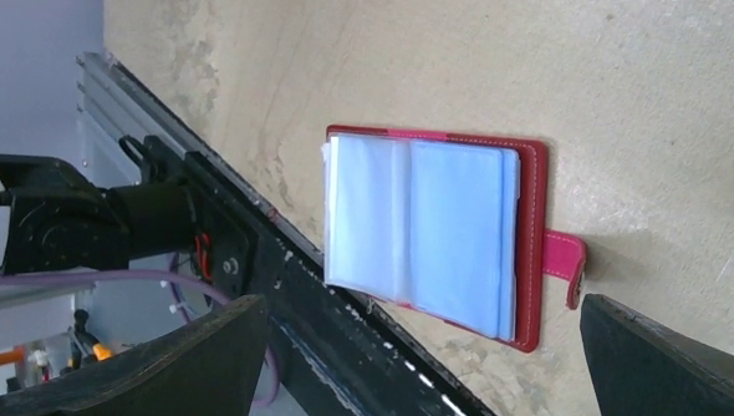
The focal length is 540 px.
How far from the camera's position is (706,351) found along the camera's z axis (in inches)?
3.63

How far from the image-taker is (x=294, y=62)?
1.217 ft

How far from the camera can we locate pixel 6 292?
2.508ft

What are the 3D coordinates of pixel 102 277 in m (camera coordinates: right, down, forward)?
(-0.200, 0.053, 0.434)

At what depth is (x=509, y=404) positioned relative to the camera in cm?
27.6

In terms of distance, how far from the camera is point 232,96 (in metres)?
0.439

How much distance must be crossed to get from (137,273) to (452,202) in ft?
1.007

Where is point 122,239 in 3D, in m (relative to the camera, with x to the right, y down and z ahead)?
(-0.183, 0.024, 0.429)

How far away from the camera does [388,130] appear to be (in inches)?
12.22

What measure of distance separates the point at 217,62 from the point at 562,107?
1.011 ft

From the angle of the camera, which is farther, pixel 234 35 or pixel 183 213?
pixel 183 213

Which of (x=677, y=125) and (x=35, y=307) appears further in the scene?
(x=35, y=307)

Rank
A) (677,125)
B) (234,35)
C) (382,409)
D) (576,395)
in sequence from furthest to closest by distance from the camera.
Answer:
(234,35)
(382,409)
(576,395)
(677,125)

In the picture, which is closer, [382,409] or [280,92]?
[382,409]

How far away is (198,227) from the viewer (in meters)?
0.481

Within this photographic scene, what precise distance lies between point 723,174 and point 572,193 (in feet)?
0.202

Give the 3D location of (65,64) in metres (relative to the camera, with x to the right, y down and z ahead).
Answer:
(-0.344, -0.165, 0.661)

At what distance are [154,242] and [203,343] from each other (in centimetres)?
37.6

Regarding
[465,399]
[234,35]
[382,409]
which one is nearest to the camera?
[465,399]

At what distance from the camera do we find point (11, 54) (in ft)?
2.044

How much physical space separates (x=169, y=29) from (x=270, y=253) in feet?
0.757

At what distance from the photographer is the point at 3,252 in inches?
15.18

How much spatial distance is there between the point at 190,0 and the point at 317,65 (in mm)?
179
